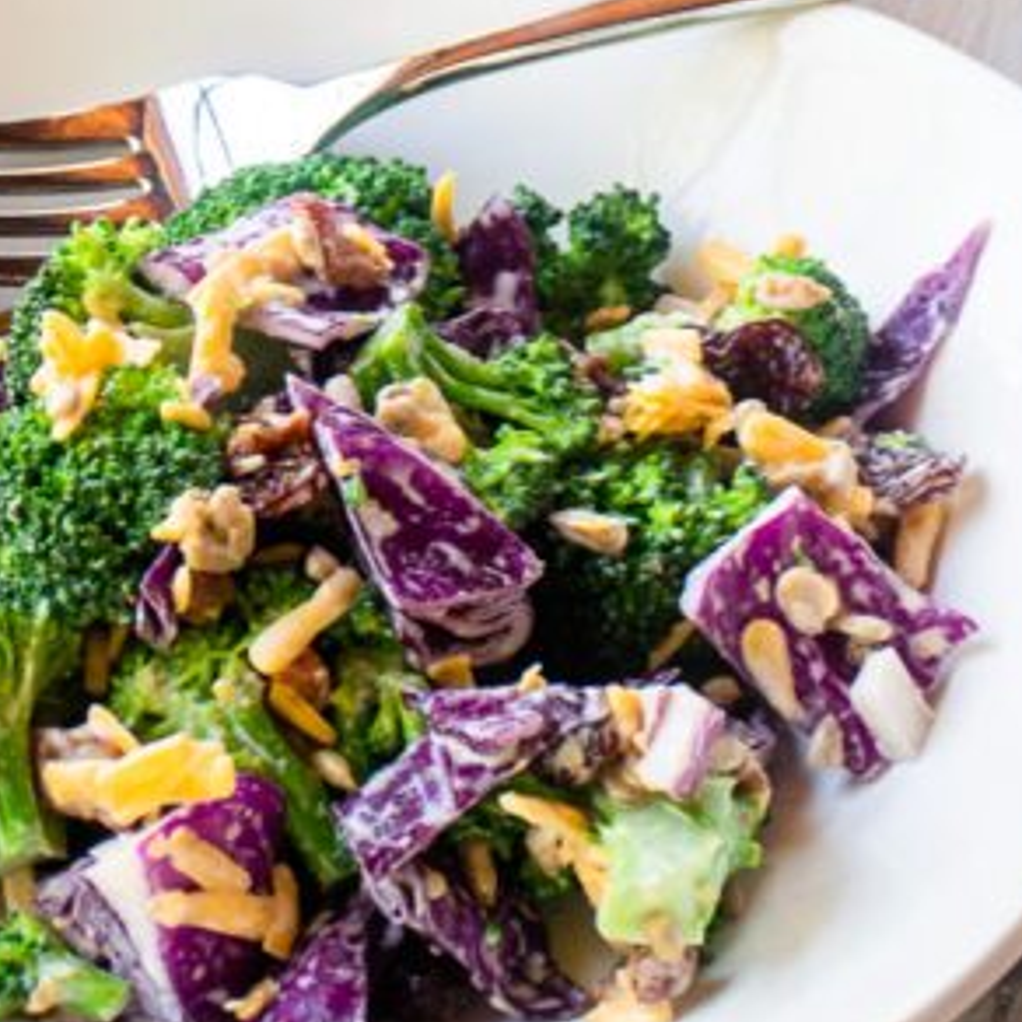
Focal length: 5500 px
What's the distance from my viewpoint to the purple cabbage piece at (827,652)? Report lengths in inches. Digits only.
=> 24.1
